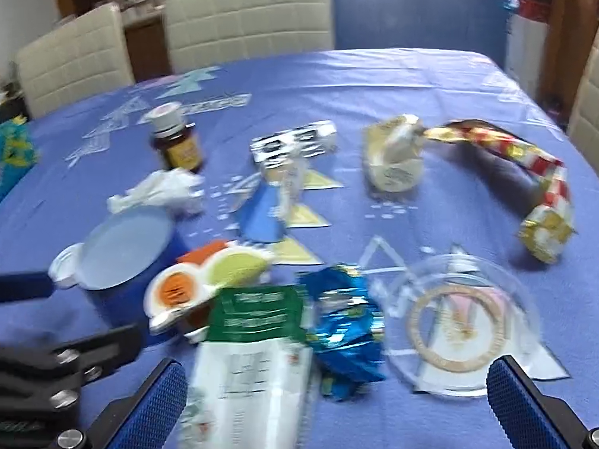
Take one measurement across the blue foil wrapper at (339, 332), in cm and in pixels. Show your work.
True size ≈ 3.6 cm
Endpoints: (308, 341), (383, 320)
Size in pixels = sqrt((383 - 308)^2 + (341 - 320)^2) = 78 px
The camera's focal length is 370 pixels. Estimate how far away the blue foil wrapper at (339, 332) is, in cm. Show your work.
Depth = focal length * true size / size in pixels = 370 * 3.6 / 78 = 17.1 cm
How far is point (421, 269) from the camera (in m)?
0.226
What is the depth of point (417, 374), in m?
0.179
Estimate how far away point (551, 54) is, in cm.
146.7
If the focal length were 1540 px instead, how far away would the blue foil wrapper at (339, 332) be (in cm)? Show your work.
Depth = focal length * true size / size in pixels = 1540 * 3.6 / 78 = 71.1 cm
